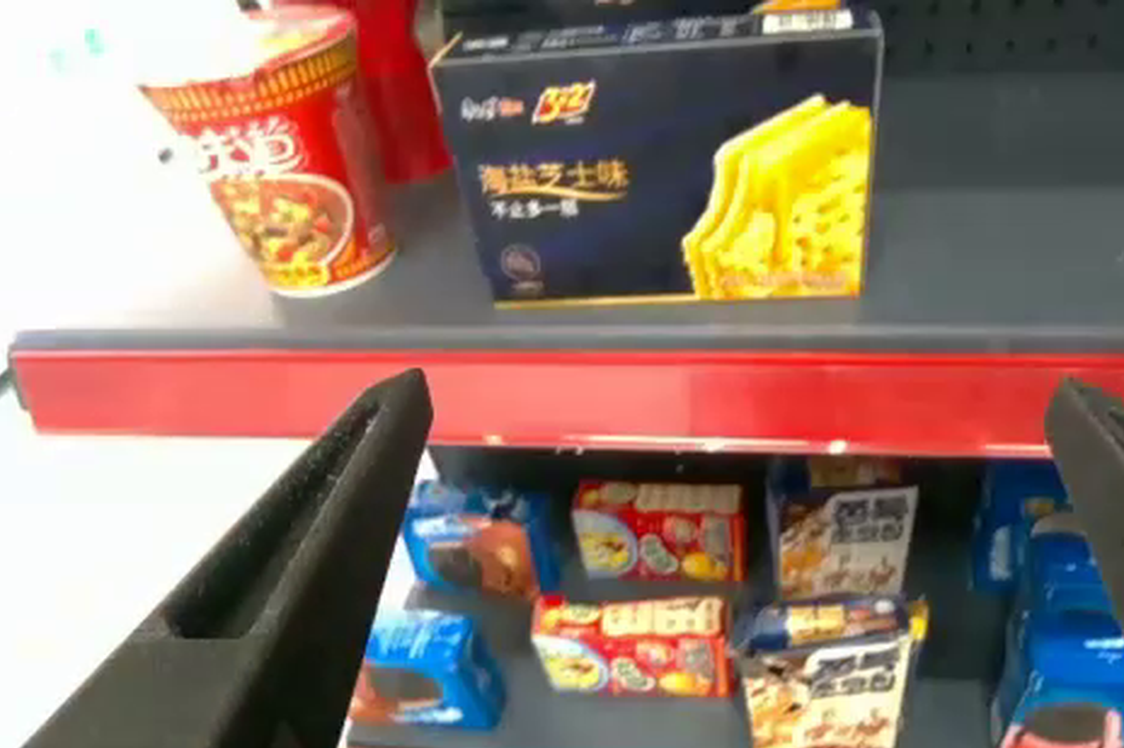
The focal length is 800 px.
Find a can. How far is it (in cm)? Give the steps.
Location: (270, 119)
Endpoints: (253, 63), (384, 267)
Size in pixels = √((384 - 253)² + (267 - 63)²) = 242 px
Physical size ≈ 10.3 cm
Distance = focal length × physical size / size in pixels = 800 × 10.3 / 242 = 34.0 cm
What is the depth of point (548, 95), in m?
0.284
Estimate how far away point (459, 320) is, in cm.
35.0
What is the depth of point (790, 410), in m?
0.319
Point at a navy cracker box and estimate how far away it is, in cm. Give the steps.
Location: (662, 141)
Endpoints: (455, 169), (874, 150)
Size in pixels = √((874 - 455)² + (169 - 150)²) = 419 px
Physical size ≈ 15.9 cm
Distance = focal length × physical size / size in pixels = 800 × 15.9 / 419 = 30.4 cm
